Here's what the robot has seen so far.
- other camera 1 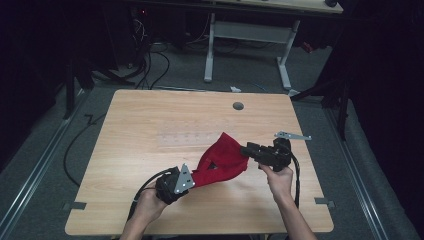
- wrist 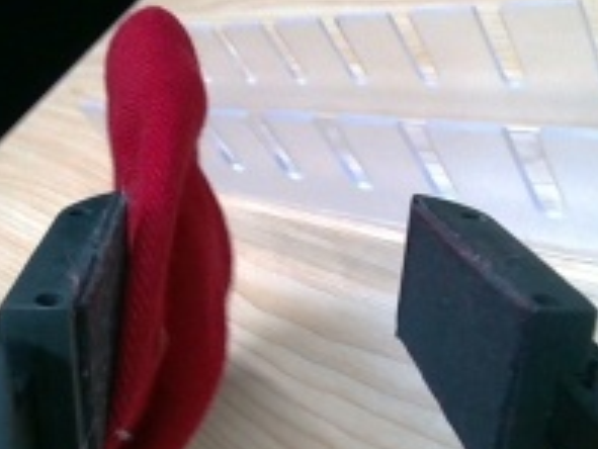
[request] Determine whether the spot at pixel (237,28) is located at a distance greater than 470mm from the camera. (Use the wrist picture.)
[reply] no
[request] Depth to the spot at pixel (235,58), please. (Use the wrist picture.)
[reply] I'd estimate 372mm.
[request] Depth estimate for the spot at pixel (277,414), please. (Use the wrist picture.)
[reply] 259mm, roughly.
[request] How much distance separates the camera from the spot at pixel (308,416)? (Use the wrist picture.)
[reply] Depth: 253mm.
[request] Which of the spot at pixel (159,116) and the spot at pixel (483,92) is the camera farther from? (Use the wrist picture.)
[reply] It's the spot at pixel (483,92).
